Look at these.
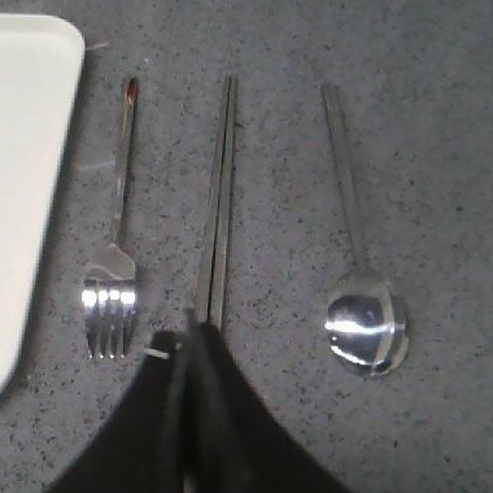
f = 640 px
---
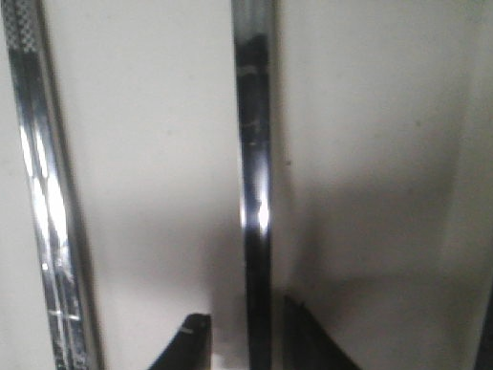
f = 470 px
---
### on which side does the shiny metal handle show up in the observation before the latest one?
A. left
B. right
B.

